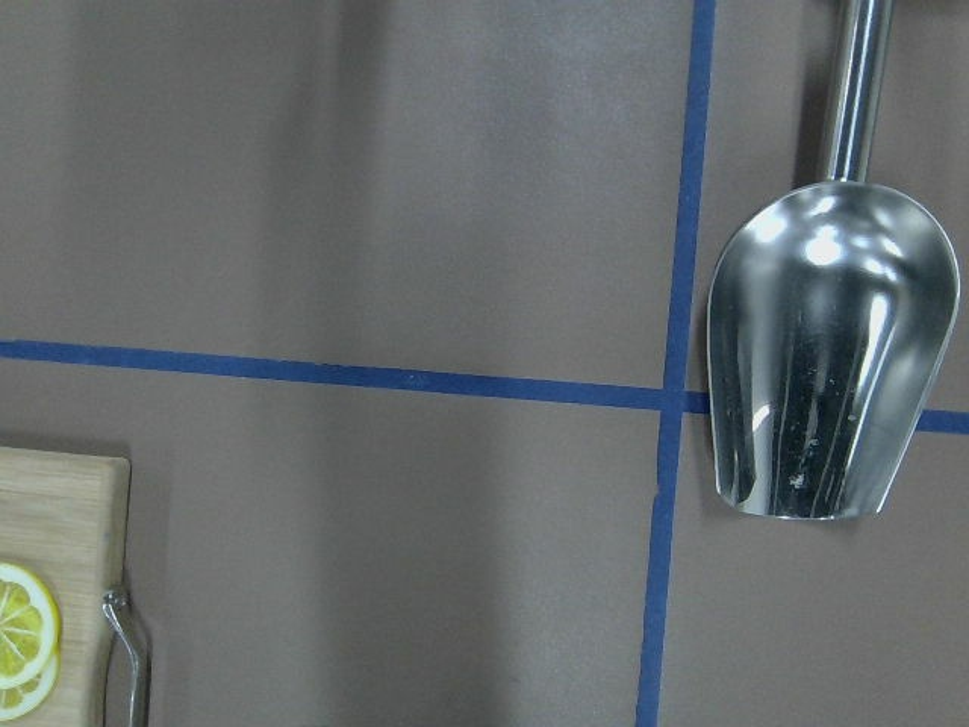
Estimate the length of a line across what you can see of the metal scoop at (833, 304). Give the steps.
Physical size ≈ 18.1 cm
Opposite edges: (833, 85), (833, 517)
Size in pixels = 517 − 85 = 432 px
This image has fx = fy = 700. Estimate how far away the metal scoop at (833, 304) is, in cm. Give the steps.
Depth = focal length × physical size / size in pixels = 700 × 18.1 / 432 = 29.3 cm
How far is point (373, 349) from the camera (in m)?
0.34
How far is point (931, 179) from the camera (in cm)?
31.5
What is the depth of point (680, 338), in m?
0.33
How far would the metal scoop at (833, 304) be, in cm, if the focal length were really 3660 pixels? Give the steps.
Depth = focal length × physical size / size in pixels = 3660 × 18.1 / 432 = 153.3 cm
